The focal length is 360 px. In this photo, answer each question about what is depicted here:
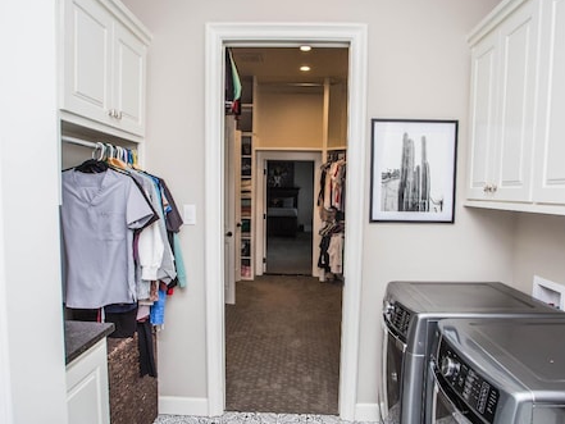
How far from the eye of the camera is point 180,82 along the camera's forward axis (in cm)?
227

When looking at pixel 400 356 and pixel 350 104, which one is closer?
pixel 400 356

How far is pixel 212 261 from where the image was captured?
2.25 meters

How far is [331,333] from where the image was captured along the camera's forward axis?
3.67m

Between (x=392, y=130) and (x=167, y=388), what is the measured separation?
7.13 ft

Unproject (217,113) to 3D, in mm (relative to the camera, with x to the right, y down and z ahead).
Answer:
(-393, -598, 2248)

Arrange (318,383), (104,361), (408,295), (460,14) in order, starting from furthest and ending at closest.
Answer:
(318,383) > (460,14) > (408,295) > (104,361)

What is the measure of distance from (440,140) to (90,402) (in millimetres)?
2154

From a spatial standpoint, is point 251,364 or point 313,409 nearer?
point 313,409

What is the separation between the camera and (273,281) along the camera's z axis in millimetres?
5880

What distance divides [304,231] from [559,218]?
9712 millimetres

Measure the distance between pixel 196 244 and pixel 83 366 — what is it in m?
1.13

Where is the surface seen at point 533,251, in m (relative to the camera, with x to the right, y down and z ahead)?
(1.41, 0.22, 1.96)

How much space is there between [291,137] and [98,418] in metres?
5.19

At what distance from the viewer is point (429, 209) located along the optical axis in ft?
7.16

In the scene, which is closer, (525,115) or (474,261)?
(525,115)

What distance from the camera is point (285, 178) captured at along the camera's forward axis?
34.2ft

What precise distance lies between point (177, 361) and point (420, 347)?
1.57m

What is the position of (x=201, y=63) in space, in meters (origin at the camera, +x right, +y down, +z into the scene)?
(-0.48, -0.90, 2.26)

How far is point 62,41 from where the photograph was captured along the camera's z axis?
1.49 m

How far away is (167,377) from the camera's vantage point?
91.4 inches

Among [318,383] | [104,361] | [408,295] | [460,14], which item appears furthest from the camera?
[318,383]

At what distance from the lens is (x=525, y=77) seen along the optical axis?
1.54 m
